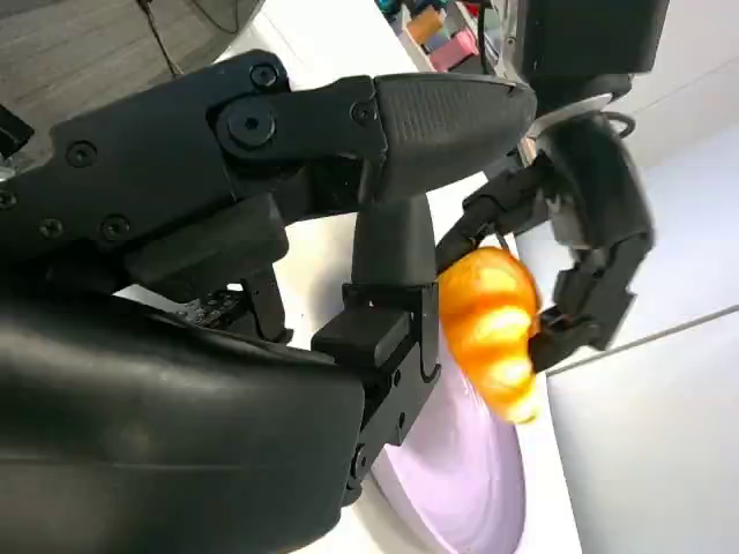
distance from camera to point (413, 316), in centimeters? Depth: 11.5 centimeters.
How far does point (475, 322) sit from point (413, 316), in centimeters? That's roughly 13.9 centimeters.
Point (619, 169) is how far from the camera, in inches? Depth: 8.5 inches.
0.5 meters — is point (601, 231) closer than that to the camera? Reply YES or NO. YES.
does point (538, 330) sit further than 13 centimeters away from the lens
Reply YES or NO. YES.
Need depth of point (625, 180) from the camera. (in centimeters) The camera is 21.5 centimeters from point (625, 180).
